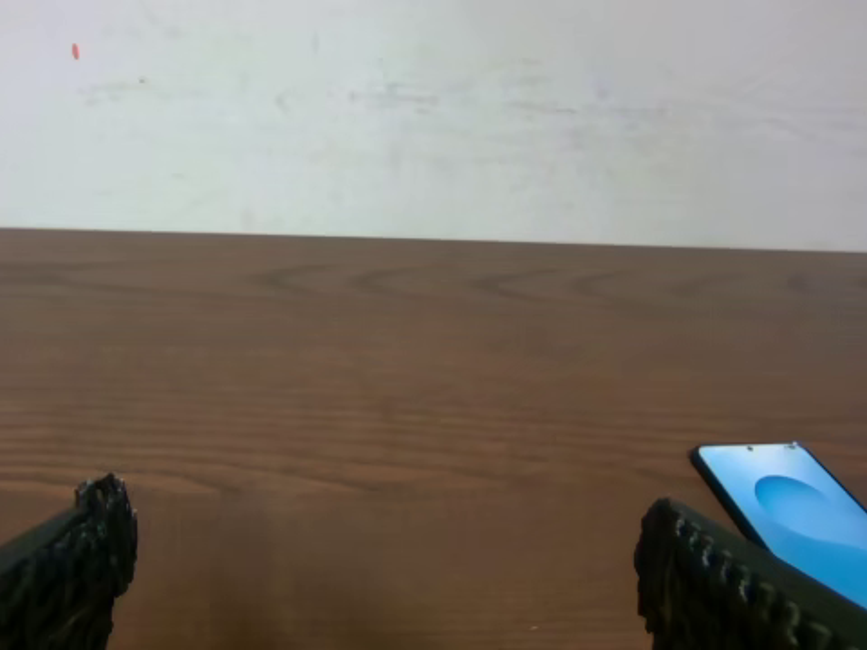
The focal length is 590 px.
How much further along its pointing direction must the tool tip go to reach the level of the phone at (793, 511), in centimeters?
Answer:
17.2 centimeters
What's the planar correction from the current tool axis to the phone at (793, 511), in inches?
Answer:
Right by 8.8 inches / down by 6.3 inches
